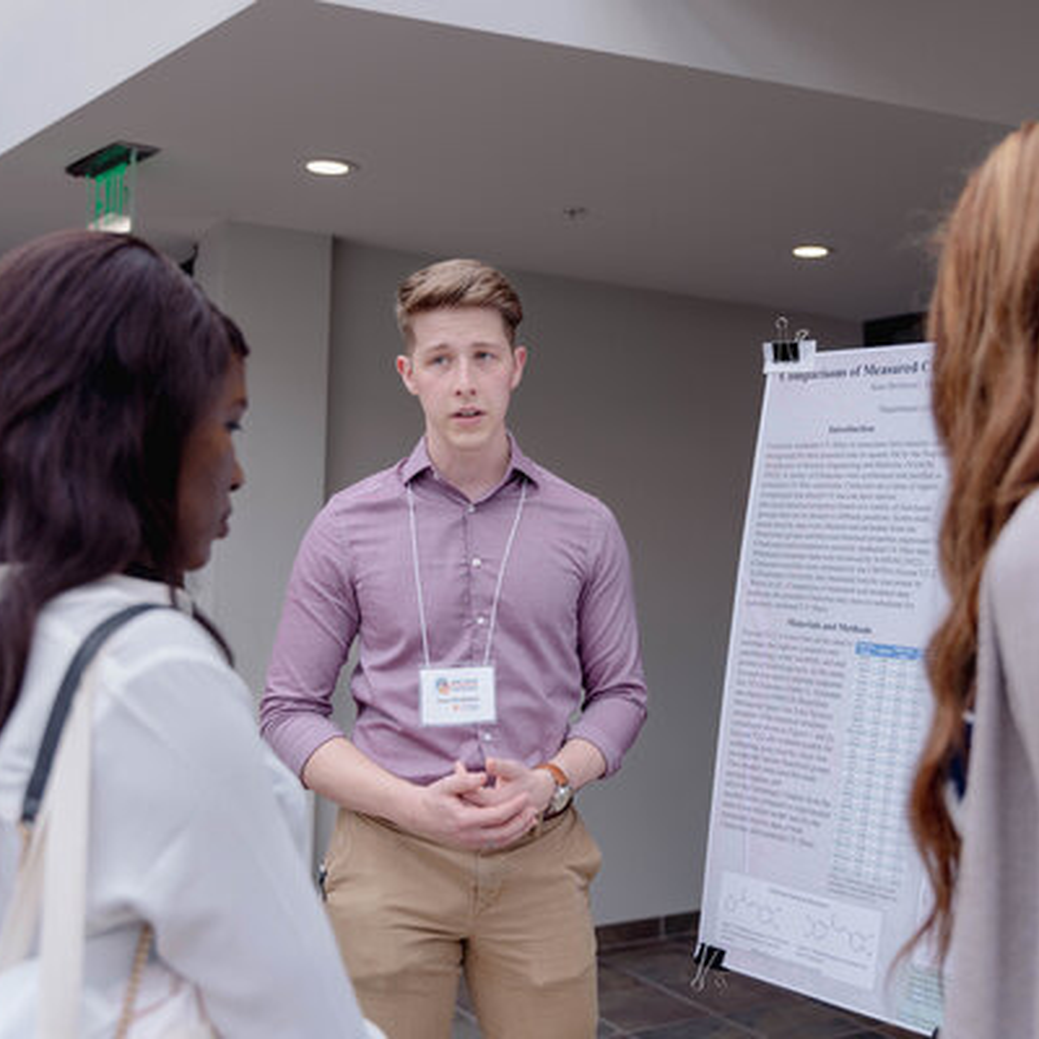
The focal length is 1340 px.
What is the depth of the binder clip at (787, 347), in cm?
224.2
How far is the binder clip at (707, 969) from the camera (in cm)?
217.2
